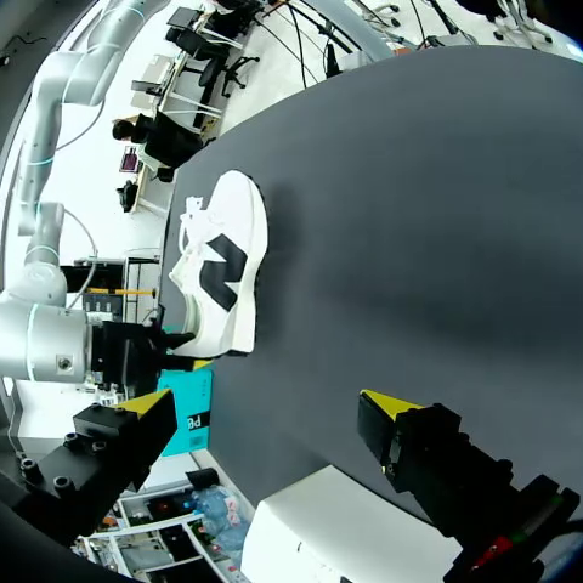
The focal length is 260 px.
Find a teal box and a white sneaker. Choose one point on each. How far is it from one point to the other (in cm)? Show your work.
Teal box: pixel (192, 388), depth: about 62.5 cm
White sneaker: pixel (214, 272), depth: about 34.1 cm
Offset across the image: about 29.8 cm
Depth offset = 62.5 - 34.1 = 28.4 cm
Total distance = sqrt(offset across the image^2 + depth offset^2) = sqrt(29.8^2 + 28.4^2) = 41.2 cm
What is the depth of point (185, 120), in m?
2.83
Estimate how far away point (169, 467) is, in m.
2.62
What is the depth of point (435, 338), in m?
0.24
